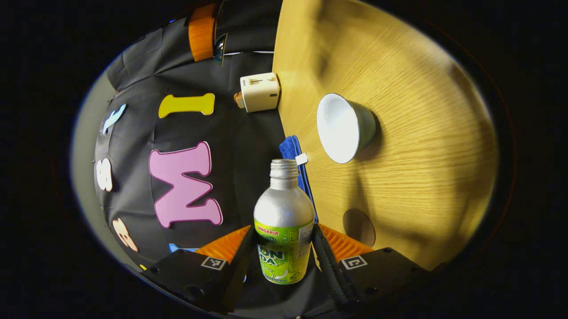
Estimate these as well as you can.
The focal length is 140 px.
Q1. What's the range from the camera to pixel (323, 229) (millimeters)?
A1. 117 millimeters

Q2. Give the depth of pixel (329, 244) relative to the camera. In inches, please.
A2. 3.5 inches

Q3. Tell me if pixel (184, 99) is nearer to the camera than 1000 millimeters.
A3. Yep

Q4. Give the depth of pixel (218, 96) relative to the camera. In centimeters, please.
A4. 58.5 centimeters

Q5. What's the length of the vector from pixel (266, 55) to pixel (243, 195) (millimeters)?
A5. 802 millimeters

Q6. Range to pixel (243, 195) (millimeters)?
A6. 514 millimeters

